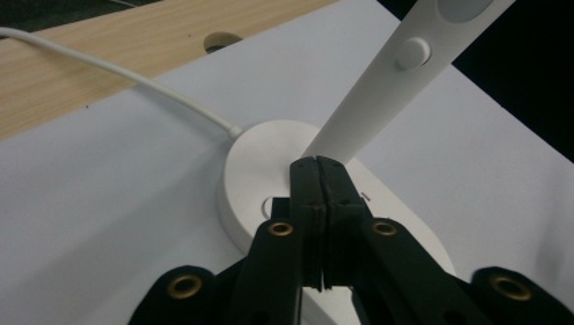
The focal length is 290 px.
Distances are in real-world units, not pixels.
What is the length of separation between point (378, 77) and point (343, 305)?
119 mm

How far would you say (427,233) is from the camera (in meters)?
0.202

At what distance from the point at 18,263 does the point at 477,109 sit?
1.472ft

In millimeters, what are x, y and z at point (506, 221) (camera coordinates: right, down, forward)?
(214, 57, 283)

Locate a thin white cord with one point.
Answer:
(123, 72)

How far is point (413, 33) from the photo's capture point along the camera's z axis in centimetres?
9.1

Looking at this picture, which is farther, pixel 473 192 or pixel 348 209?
pixel 473 192

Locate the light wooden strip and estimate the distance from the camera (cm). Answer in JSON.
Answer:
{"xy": [134, 46], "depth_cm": 26.2}

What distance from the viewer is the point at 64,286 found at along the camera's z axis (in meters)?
0.146

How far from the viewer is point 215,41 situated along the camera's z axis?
0.985 ft

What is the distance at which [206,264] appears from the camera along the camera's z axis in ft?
0.568

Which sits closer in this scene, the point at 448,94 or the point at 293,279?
the point at 293,279

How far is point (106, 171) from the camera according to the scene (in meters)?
0.180

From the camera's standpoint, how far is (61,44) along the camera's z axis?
237mm

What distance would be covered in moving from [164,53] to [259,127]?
0.142 metres

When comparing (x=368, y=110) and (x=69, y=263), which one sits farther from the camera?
(x=69, y=263)

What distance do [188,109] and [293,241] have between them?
183 mm

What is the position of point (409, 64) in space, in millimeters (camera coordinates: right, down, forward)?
(40, -32, 95)

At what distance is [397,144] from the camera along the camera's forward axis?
0.284 meters
